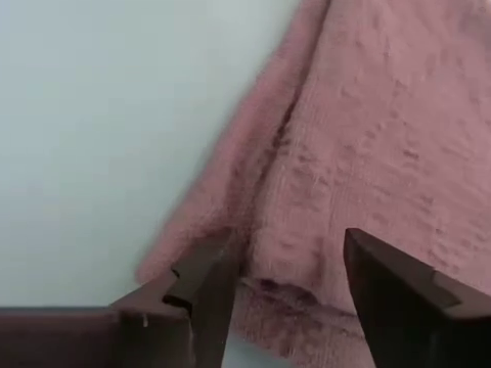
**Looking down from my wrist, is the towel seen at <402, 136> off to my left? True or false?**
False.

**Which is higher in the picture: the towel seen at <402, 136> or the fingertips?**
In the picture, the towel seen at <402, 136> appears higher than the fingertips.

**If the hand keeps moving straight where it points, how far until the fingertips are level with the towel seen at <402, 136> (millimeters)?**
59mm from the fingertips.

